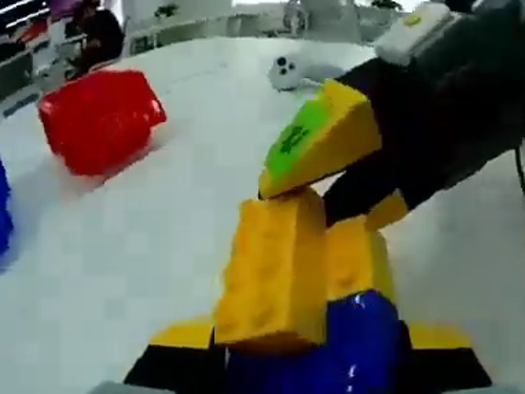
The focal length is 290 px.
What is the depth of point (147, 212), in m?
0.199
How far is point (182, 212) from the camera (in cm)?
20.0
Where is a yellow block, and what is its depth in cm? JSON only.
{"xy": [272, 304], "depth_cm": 7.9}
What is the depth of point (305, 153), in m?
0.093
